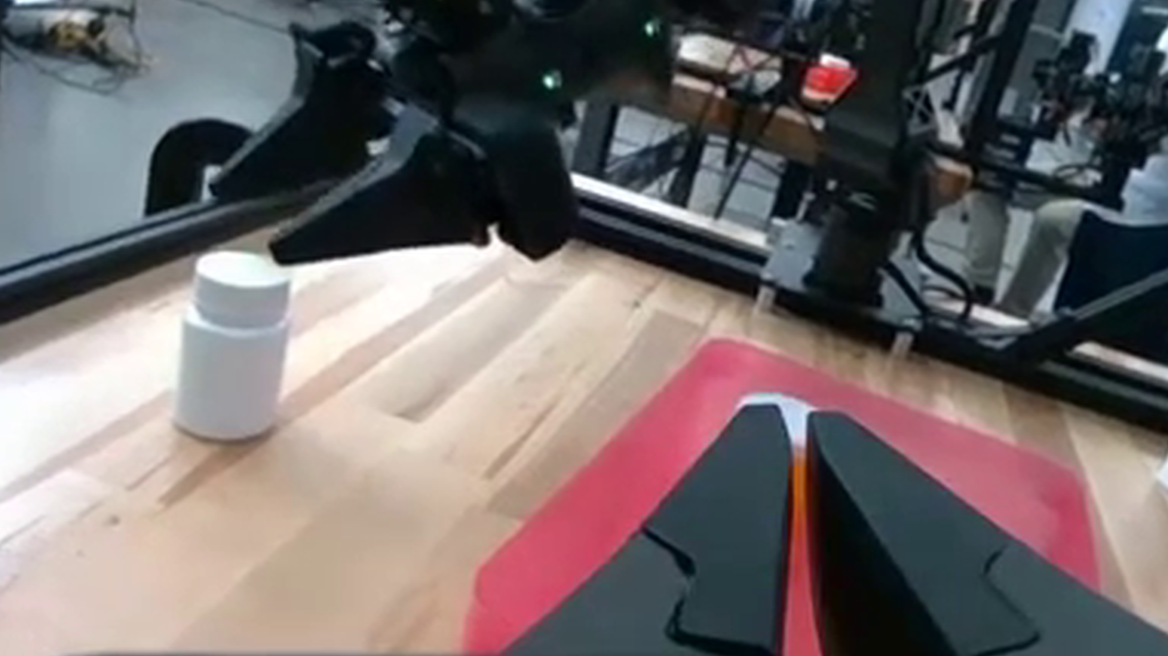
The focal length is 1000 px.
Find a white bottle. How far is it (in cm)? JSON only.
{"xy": [228, 363], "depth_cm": 39.9}
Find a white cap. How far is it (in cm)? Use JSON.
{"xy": [240, 292], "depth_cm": 39.1}
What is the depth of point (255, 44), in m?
4.365
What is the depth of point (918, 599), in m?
0.067
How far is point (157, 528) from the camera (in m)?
0.354
